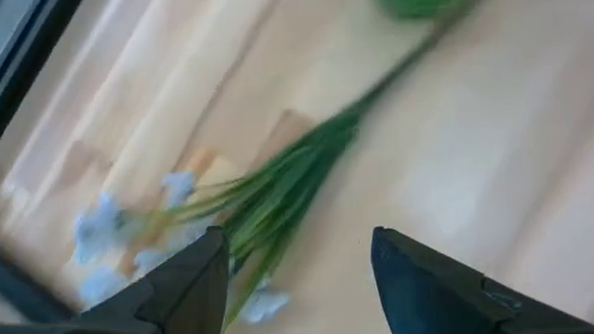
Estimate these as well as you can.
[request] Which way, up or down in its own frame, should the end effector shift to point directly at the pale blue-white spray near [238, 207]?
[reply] down
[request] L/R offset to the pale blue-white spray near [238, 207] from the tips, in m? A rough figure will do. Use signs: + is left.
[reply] +0.03
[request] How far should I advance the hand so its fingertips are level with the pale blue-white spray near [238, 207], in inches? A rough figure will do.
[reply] 6
